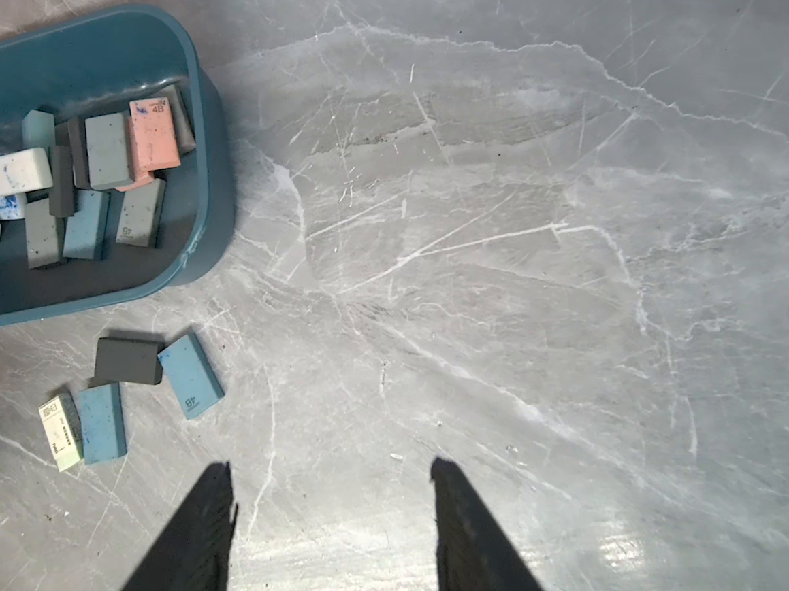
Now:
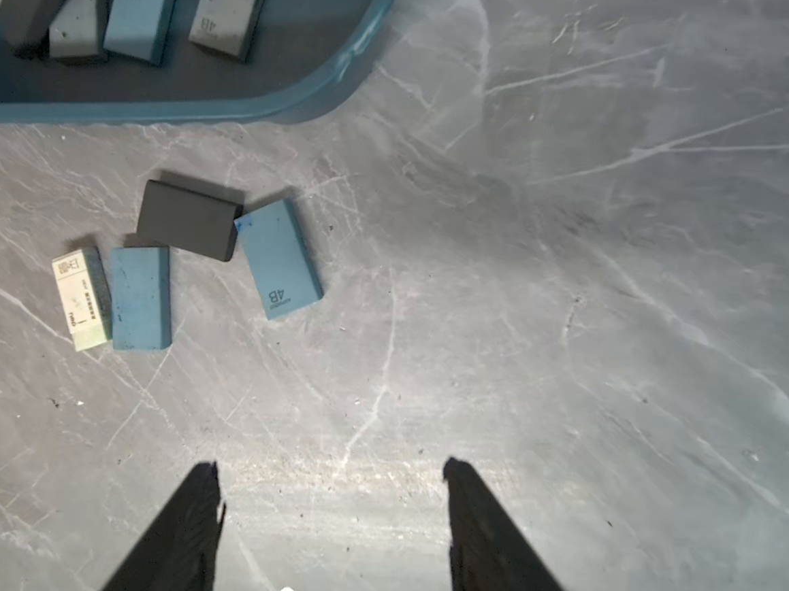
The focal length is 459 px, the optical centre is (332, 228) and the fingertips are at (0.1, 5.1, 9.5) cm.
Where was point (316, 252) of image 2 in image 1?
[216, 365]
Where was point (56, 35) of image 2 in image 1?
[32, 253]
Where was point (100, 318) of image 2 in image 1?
[74, 443]
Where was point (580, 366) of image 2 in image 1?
[395, 410]
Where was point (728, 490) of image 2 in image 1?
[504, 477]
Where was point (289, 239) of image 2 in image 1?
[194, 360]
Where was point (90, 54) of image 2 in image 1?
[54, 261]
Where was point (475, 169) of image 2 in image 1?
[307, 289]
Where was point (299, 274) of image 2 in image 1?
[204, 383]
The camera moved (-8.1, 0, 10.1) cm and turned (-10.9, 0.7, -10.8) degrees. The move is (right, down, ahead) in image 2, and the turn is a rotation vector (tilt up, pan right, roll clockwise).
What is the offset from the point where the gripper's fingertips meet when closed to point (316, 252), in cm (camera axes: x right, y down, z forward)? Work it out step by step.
Match in image 1: (216, 365)
Lens distortion: small
With the camera's turn undone = (216, 365) rotated by (10.9, -0.7, 10.8) degrees = (199, 251)
Shift in x = 199 - 316 = -117 px
Pixels from centre = 199 - 332 = -133 px
Depth = (focal length * move right - pixels from centre * move ahead) / shift = (459 * (-8.1) - (-133) * 10.1) / (-117) = (-3717.9 - (-1343.3)) / (-117) = -2374.6 / (-117) = 20.3 cm
Right of the camera = (x - centre x) * depth / focal length = (316 - 332) * 20.3 / 459 = -0.7 cm
Down from the camera = (y - centre y) * depth / focal length = (252 - 228) * 20.3 / 459 = 1.1 cm
Offset = (right, down, depth) - fingertips = (-0.7, 1.1, 20.3) - (0.1, 5.1, 9.5) = (-0.8, -4.0, 10.8) cm
Is that point where the fingertips would close? no
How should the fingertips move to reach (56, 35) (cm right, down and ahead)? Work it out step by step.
Match in image 1: (32, 253)
Lens distortion: small, but non-square pixels can throw off triangulation
Estimated depth: about 21.3 cm
Right of the camera: about -12.8 cm
Down from the camera: about -8.3 cm
Offset = (right, down, depth) - fingertips = (-12.8, -8.3, 21.3) - (0.1, 5.1, 9.5) = (-12.9, -13.4, 11.8) cm
Is that point where the fingertips would close? no
